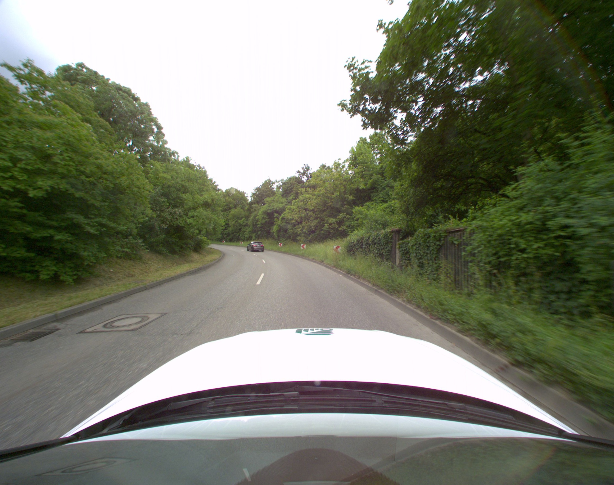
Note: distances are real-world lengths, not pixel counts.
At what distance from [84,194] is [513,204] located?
9.90 metres

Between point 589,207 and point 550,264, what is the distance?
106 centimetres

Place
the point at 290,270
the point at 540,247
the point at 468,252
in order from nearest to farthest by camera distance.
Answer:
the point at 540,247 → the point at 468,252 → the point at 290,270

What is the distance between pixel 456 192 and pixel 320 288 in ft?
21.5

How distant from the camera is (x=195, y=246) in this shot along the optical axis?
20.1m

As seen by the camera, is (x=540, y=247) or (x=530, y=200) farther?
(x=530, y=200)

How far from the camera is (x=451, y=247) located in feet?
18.9

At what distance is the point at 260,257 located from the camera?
22.7 meters

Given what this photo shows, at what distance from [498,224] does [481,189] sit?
449 cm

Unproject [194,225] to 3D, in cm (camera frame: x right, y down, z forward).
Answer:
(-700, -93, 1380)

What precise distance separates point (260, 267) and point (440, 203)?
10.0 metres

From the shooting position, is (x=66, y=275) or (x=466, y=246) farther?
(x=66, y=275)

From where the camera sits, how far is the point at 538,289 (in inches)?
139

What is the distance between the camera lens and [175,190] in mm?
13762

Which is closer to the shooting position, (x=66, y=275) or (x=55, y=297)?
(x=55, y=297)

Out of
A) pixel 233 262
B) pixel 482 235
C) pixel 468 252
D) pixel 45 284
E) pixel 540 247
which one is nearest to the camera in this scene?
pixel 540 247

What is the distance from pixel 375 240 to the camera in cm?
1015

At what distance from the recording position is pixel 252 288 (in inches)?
305

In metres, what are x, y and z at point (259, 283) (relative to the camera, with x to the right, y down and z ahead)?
(-1.94, 1.59, 8.69)

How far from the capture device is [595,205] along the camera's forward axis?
2.65 m

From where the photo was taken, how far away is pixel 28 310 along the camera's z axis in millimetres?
4828

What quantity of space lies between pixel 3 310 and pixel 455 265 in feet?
32.7

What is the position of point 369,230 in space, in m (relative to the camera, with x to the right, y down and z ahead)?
(2.96, -0.56, 11.58)
